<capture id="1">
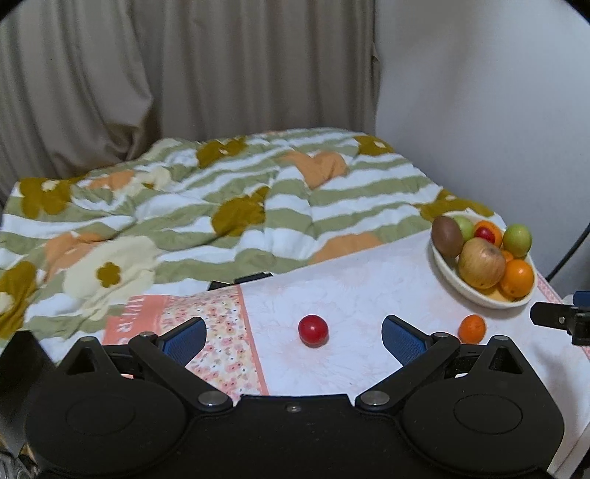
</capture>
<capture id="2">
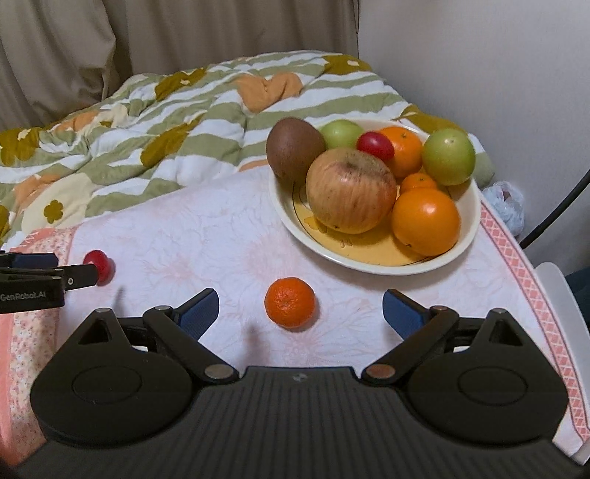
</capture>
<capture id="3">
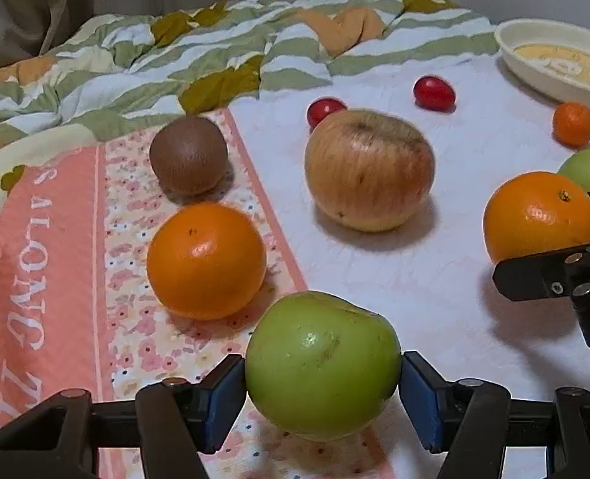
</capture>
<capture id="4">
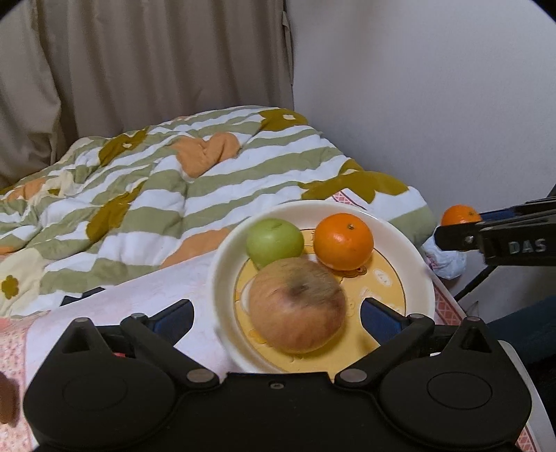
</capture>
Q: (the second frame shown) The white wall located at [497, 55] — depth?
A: Approximately 46.3 cm
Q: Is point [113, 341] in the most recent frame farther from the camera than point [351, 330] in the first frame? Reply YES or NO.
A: NO
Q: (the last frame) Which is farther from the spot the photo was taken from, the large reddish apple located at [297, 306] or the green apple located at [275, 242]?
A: The green apple
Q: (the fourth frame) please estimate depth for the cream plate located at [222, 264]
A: Approximately 23.0 cm
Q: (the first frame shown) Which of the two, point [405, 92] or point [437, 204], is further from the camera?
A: Point [405, 92]
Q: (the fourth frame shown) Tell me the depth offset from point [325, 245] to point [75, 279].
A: Approximately 22.1 cm
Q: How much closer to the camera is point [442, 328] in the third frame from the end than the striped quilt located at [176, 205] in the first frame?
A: 67.7 cm
